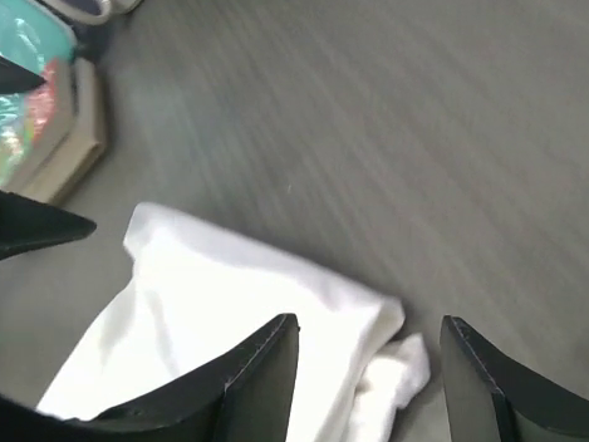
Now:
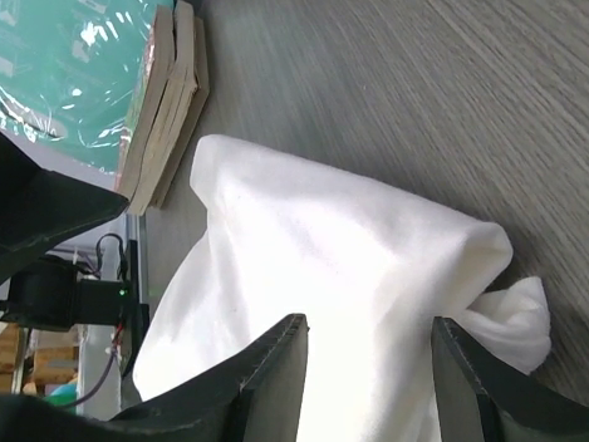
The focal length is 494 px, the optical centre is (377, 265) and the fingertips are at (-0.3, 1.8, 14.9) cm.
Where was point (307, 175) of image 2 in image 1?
[248, 248]
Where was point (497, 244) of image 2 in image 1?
[397, 314]
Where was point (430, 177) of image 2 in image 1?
[344, 262]
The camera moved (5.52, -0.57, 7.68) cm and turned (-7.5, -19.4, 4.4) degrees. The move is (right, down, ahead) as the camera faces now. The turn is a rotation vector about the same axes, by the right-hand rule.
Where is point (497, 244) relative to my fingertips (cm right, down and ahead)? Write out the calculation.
Same point in image 1: (397, 314)
Lens distortion: small
With the camera's turn undone = (397, 314) rotated by (7.5, 19.4, -4.4) degrees = (575, 241)
Shift in x = 575 − 497 = 78 px
Pixels from centre = 575 − 377 = 198 px
Depth = (focal length × move right − pixels from centre × move ahead) ÷ shift = (494 × 5.52 − 198 × 7.68) ÷ 78 = (2726.88 − 1520.64) ÷ 78 = 1206.24 ÷ 78 = 15.5 cm
Right of the camera = (x − centre x) × depth ÷ focal length = (497 − 377) × 15.5 ÷ 494 = 3.8 cm
Down from the camera = (y − centre y) × depth ÷ focal length = (244 − 265) × 15.5 ÷ 494 = -0.7 cm
Offset = (right, down, depth) − fingertips = (3.8, -0.7, 15.5) − (-0.3, 1.8, 14.9) = (4.1, -2.5, 0.6) cm
Between the fingers? no
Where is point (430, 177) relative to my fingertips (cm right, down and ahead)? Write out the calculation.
Same point in image 1: (344, 262)
Lens distortion: small
With the camera's turn undone = (344, 262) rotated by (7.5, 19.4, -4.4) degrees = (513, 191)
Shift in x = 513 − 430 = 83 px
Pixels from centre = 513 − 377 = 136 px
Depth = (focal length × move right − pixels from centre × move ahead) ÷ shift = (494 × 5.52 − 136 × 7.68) ÷ 83 = (2726.88 − 1044.48) ÷ 83 = 1682.4 ÷ 83 = 20.3 cm
Right of the camera = (x − centre x) × depth ÷ focal length = (430 − 377) × 20.3 ÷ 494 = 2.2 cm
Down from the camera = (y − centre y) × depth ÷ focal length = (177 − 265) × 20.3 ÷ 494 = -3.6 cm
Offset = (right, down, depth) − fingertips = (2.2, -3.6, 20.3) − (-0.3, 1.8, 14.9) = (2.5, -5.4, 5.4) cm
Between the fingers? no
